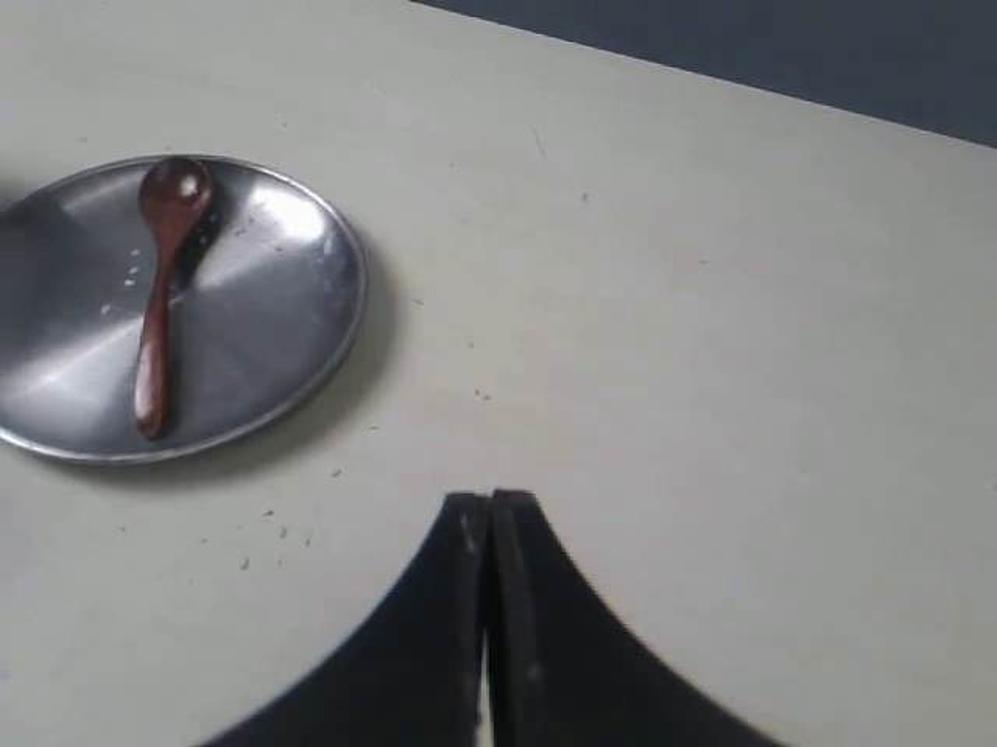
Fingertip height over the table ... 8 inches
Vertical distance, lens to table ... 13 inches
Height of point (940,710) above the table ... 0 inches
